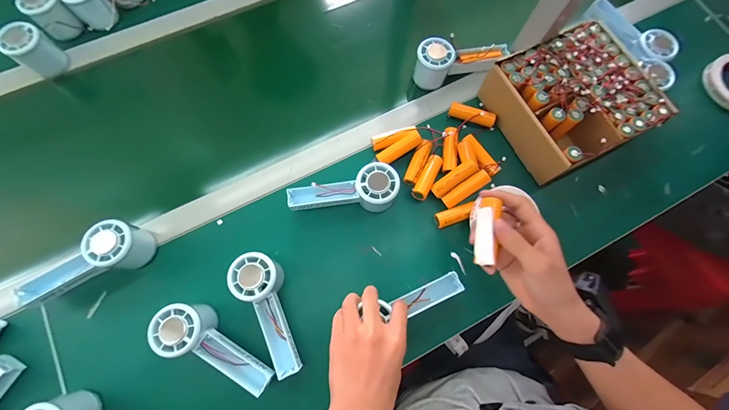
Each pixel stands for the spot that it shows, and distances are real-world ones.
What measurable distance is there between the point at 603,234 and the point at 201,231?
24.40 inches

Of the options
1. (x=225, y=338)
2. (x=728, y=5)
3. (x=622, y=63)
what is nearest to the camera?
(x=225, y=338)

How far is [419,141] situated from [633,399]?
381 mm

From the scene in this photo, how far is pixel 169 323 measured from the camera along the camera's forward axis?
0.357 m

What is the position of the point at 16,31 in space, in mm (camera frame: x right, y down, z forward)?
(-523, -261, 462)

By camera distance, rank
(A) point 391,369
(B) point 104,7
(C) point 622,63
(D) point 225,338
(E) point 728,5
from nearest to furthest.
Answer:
(A) point 391,369 → (D) point 225,338 → (C) point 622,63 → (B) point 104,7 → (E) point 728,5

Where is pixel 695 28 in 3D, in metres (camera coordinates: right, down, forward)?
(0.670, -0.358, 0.621)

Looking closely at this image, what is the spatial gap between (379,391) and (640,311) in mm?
986

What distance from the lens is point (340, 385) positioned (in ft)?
0.959

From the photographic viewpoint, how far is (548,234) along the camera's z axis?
30.6cm

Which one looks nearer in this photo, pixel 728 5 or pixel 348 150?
pixel 348 150

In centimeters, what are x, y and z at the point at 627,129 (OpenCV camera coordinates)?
(36.2, -10.3, 42.3)

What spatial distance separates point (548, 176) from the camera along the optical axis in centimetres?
43.4

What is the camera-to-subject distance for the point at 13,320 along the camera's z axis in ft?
1.343

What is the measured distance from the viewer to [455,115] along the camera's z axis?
490 millimetres

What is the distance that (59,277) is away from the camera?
0.405m

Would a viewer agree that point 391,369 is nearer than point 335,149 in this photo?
Yes

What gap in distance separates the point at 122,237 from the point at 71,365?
17.8 cm

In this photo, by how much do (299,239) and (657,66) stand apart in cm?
60.6

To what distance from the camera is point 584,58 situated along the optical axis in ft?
1.464

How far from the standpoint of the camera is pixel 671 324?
0.833 m

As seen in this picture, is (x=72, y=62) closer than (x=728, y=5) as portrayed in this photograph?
Yes

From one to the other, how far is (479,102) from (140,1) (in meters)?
0.611
